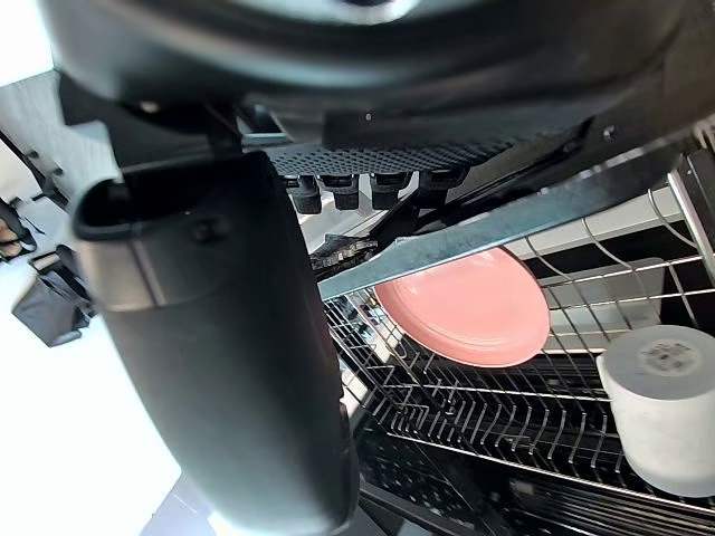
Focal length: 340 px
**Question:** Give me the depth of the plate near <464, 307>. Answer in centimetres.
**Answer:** 38.6 cm

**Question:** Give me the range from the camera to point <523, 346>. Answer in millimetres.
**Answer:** 349 mm

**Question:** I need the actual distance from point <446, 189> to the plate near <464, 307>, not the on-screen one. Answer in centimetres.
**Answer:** 29.5 cm

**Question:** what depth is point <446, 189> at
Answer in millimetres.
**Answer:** 112 mm

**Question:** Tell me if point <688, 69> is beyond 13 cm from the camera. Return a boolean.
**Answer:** false

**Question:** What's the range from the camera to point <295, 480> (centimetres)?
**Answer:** 6.9 cm

